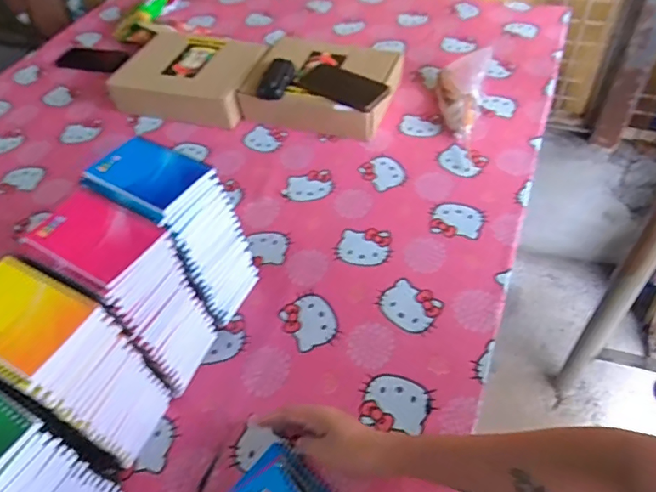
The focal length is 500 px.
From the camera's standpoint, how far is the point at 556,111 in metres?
1.598

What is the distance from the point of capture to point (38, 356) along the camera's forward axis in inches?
17.11

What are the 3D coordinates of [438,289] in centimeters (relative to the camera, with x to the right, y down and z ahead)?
(15.8, 6.2, 72.2)

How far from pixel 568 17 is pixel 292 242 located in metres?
1.058

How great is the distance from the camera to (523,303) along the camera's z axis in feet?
5.720

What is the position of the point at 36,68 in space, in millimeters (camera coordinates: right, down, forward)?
(-715, -435, 1227)

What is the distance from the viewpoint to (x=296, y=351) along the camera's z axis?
66.7cm

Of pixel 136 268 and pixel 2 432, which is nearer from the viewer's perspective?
pixel 2 432

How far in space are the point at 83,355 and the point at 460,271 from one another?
0.508m

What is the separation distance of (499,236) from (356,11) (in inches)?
34.69

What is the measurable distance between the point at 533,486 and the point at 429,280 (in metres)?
0.326

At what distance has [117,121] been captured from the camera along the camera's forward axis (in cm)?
105.7

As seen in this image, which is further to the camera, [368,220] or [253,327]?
[368,220]

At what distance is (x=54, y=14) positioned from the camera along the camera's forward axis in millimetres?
1898

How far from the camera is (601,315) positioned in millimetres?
1301

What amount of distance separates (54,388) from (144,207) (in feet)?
0.646

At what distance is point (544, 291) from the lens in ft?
5.977

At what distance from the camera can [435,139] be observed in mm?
926

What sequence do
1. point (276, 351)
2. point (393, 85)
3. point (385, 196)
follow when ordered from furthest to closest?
1. point (393, 85)
2. point (385, 196)
3. point (276, 351)

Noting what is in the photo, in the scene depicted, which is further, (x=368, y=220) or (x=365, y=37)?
(x=365, y=37)

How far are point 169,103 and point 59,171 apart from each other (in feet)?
0.817

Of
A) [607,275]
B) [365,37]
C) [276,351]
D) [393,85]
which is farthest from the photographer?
[607,275]

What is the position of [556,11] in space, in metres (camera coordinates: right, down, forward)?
(0.588, -0.604, 1.286)
